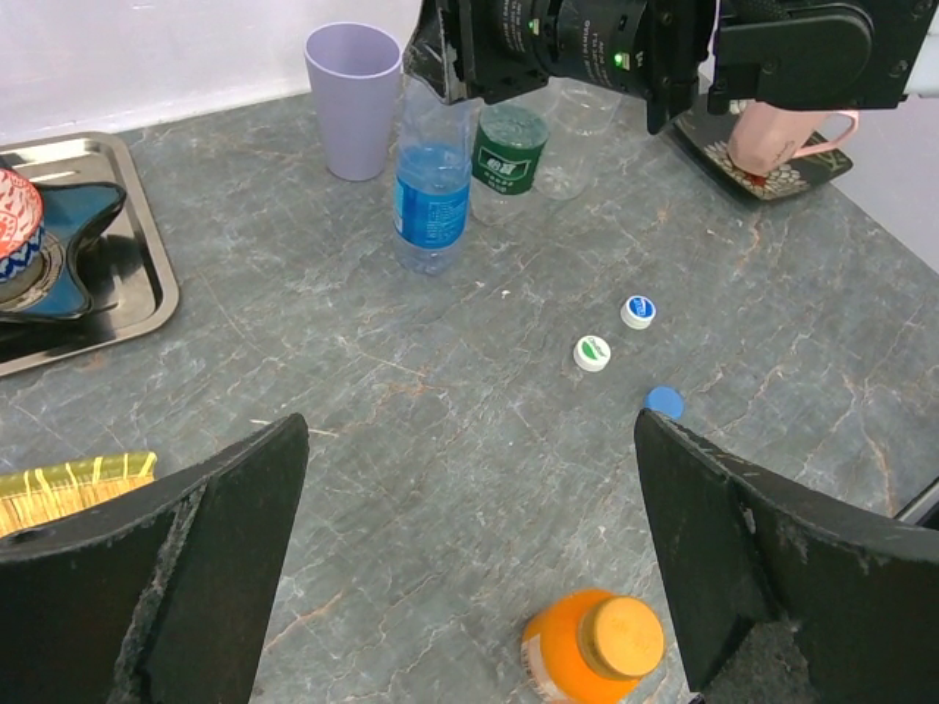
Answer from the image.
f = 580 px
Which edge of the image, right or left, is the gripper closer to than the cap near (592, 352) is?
Left.
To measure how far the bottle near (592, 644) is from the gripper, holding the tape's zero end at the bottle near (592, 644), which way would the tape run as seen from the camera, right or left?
Left.
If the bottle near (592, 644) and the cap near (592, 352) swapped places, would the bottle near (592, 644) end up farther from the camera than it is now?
Yes.
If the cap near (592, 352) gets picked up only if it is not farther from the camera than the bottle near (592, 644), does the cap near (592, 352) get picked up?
No.
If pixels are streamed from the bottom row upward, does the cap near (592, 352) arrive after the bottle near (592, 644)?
Yes.
